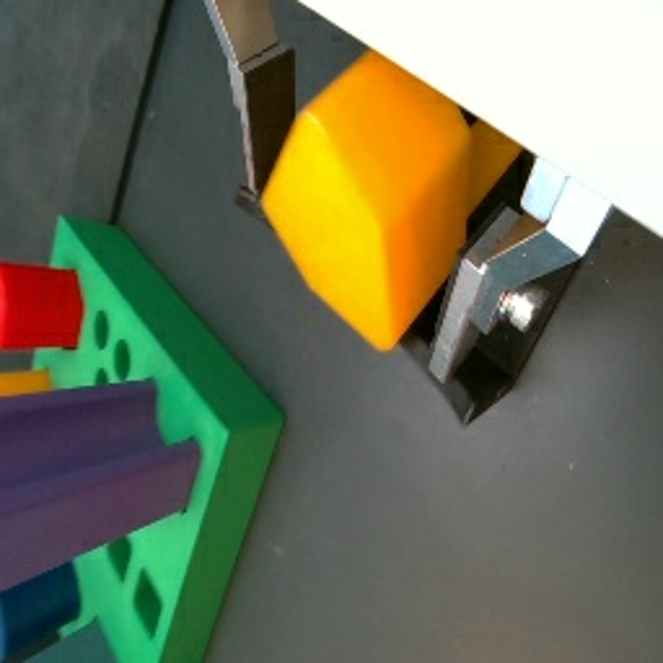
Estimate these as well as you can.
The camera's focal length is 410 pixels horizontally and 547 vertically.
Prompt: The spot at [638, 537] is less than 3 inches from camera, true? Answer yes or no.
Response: No

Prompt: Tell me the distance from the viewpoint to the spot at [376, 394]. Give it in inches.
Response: 8.9 inches

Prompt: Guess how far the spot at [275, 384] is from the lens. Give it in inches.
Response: 10.5 inches

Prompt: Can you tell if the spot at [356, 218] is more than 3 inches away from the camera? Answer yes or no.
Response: Yes

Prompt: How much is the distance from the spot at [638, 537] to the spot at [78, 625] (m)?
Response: 0.375 metres

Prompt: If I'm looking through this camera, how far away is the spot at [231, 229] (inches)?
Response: 11.3 inches

